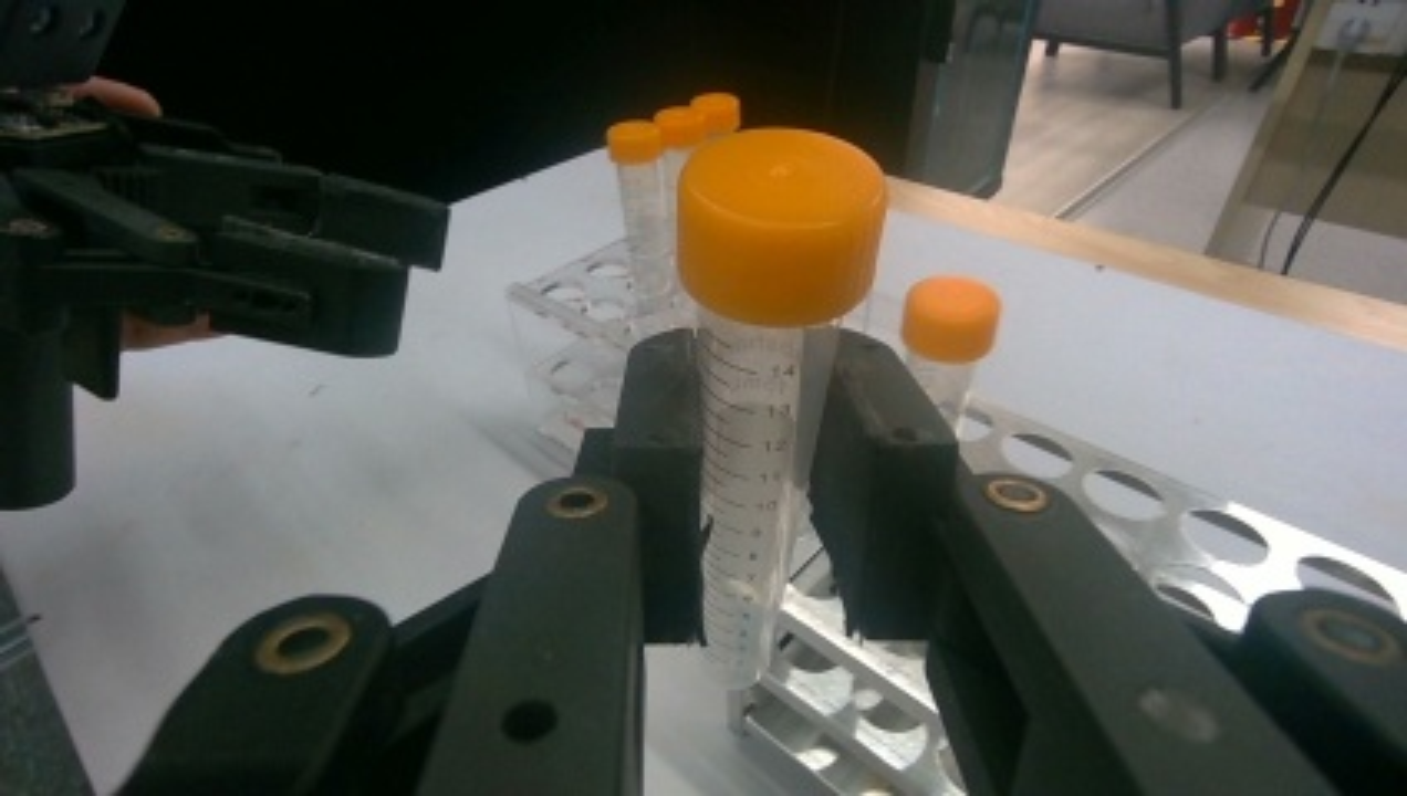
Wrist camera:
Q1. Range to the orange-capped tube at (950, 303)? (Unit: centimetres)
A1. Approximately 15.9 centimetres

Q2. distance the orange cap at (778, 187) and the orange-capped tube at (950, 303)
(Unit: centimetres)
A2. Approximately 10.9 centimetres

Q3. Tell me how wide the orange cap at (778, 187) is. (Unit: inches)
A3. Approximately 0.7 inches

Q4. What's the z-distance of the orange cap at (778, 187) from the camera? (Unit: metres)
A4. Approximately 0.062 metres

